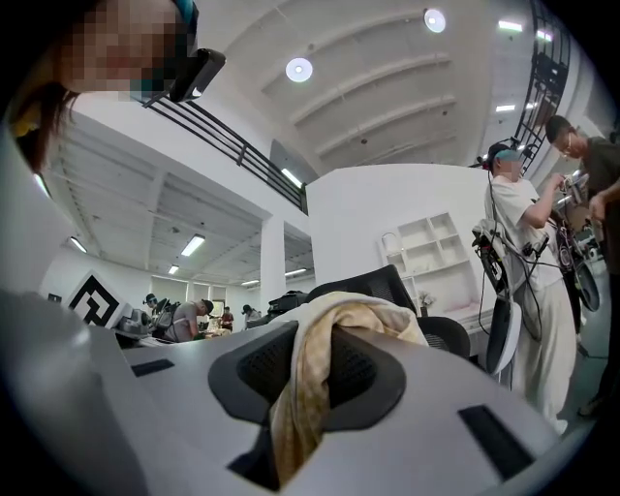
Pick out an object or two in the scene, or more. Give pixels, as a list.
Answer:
- cloth (302, 387)

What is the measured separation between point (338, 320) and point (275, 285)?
1640mm

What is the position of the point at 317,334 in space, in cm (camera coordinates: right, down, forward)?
(0.4, 5.7, 8.9)

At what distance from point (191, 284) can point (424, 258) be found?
22.487ft

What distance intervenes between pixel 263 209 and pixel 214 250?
7.343 feet

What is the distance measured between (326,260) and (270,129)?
132.99 inches

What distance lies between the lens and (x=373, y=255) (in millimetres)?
1868

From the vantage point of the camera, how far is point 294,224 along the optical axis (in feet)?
7.71

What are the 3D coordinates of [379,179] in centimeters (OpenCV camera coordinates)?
(111.9, -114.0, 213.7)

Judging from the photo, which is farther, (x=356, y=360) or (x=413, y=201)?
(x=413, y=201)

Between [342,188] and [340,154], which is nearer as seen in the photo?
[342,188]

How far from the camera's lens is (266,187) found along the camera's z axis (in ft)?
6.65

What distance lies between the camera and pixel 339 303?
0.09 m

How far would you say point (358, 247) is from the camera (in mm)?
2028

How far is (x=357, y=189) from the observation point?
2324 millimetres

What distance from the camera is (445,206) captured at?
145.6 cm

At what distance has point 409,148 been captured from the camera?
150.93 inches

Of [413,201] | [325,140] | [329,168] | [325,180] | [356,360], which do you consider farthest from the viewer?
[329,168]
